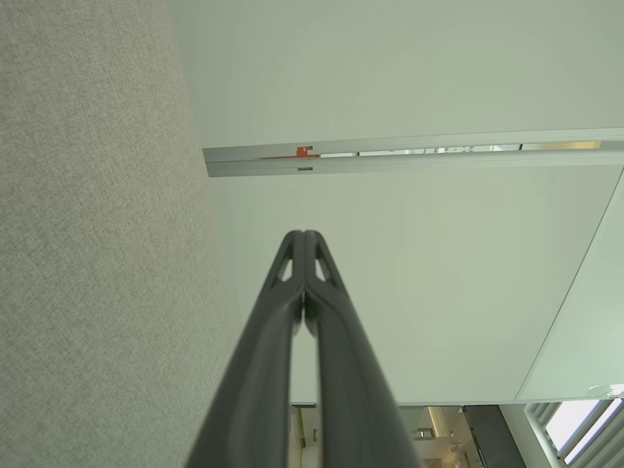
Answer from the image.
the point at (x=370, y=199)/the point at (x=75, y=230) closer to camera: The point at (x=75, y=230).
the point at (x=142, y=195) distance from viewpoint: 24.7cm.
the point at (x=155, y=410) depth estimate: 26.4cm.
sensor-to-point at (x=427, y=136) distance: 68.7cm.
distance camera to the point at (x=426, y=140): 68.9cm.
